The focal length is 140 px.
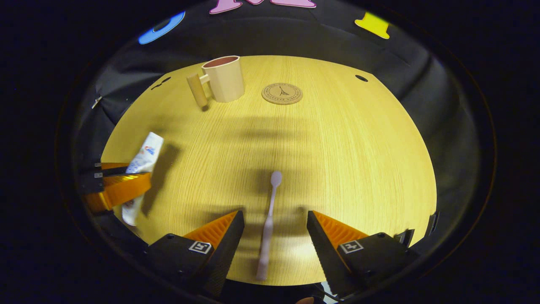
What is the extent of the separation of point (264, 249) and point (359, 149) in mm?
229

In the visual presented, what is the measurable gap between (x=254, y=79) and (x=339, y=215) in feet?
1.282

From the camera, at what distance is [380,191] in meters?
0.163

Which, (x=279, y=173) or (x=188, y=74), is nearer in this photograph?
(x=279, y=173)

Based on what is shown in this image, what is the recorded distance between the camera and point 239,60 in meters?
0.199

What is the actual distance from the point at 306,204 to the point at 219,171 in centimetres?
13.4

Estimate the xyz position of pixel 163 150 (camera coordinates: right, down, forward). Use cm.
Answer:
(-22.0, -1.3, 21.5)

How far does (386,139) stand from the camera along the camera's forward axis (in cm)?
21.3

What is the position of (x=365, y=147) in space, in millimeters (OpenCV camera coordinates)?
(171, -16, 203)

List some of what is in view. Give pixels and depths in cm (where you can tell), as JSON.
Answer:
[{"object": "cup", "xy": [223, 79], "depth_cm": 21.2}, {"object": "yellow wooden table", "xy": [358, 147], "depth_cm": 20.4}, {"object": "pink toothbrush", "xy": [269, 221], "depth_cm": 15.0}, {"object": "tube", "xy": [144, 153]}]

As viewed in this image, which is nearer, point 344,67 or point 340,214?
point 340,214

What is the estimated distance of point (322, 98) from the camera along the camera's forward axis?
27.0cm

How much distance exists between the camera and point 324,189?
0.566 ft

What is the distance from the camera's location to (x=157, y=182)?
17.9 cm

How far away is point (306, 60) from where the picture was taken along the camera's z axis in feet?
1.326

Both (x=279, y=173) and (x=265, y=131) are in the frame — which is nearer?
(x=279, y=173)

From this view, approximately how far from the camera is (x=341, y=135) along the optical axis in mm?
217

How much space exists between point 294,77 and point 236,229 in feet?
1.316
